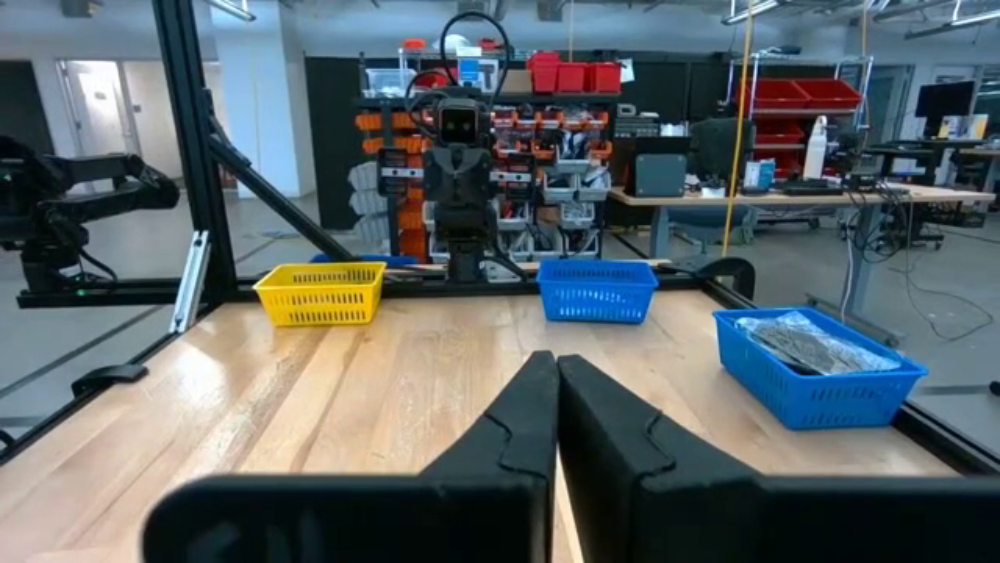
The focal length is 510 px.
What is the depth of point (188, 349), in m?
0.59
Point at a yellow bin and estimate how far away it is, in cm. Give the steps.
Location: (314, 294)
Endpoints: (260, 296), (380, 292)
Apparent size = √((380 − 260)² + (296 − 292)²) = 120 px
True size ≈ 14.9 cm
Distance from the camera = focal length × true size / apparent size = 510 × 14.9 / 120 = 63.3 cm
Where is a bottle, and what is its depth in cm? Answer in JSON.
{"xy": [817, 139], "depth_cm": 271.5}
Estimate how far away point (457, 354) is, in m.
0.58
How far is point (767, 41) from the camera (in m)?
4.31
